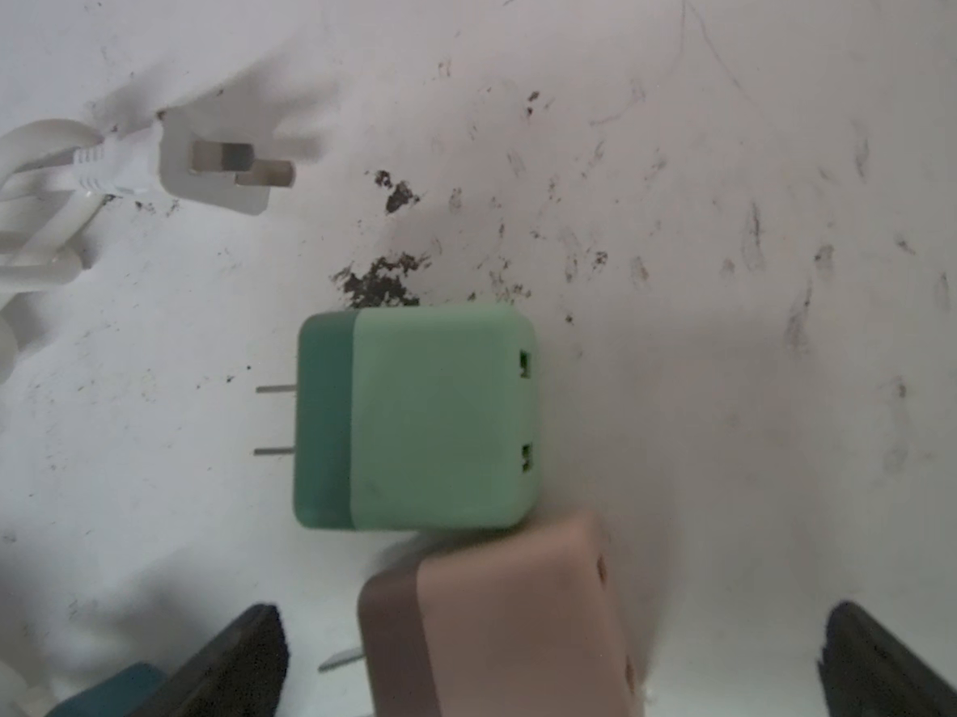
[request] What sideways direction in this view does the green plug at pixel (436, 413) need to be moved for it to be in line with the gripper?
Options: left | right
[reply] right
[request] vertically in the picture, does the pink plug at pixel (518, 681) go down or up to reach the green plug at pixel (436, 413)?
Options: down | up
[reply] up
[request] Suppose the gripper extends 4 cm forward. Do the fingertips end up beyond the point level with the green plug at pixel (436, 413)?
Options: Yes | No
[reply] Yes
